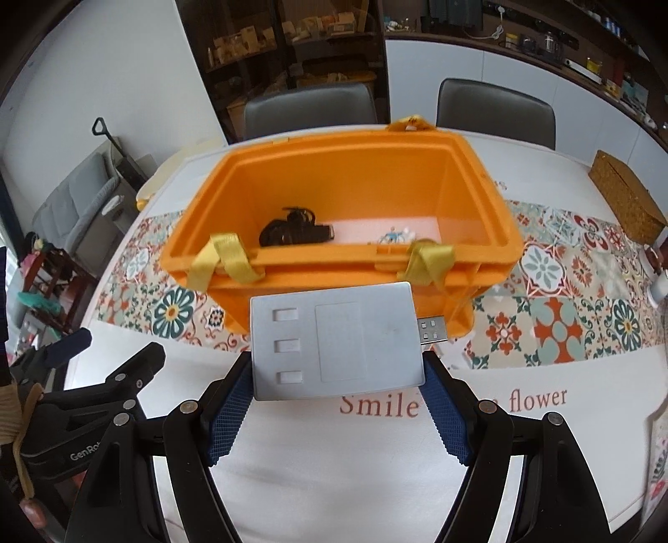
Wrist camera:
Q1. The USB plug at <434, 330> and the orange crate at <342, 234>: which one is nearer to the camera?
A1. USB plug

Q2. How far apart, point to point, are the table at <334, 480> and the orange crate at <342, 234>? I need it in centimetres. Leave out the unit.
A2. 30.3

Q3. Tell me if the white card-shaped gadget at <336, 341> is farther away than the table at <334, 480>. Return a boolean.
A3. false

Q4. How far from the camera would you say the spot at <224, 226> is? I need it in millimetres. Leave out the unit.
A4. 269

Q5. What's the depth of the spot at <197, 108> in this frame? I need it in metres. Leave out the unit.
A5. 1.184

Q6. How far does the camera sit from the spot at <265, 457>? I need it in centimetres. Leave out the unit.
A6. 22.1

